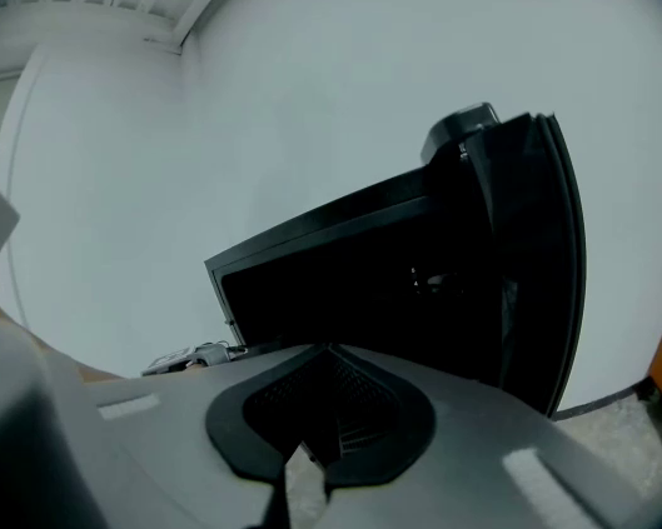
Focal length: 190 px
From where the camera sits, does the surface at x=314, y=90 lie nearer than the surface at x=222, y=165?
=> yes
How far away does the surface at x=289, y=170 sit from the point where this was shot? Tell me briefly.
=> Roughly 60.3 cm.
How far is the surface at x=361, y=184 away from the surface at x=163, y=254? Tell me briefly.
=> Best guess: 88.9 cm.
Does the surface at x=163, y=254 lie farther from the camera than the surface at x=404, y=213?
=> yes
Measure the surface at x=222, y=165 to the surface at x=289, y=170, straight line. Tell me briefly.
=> About 41.6 cm apart.
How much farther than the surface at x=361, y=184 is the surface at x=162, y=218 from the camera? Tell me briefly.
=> It's 18.5 cm deeper.
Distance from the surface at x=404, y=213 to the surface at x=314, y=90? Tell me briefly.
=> It's about 62.4 cm.
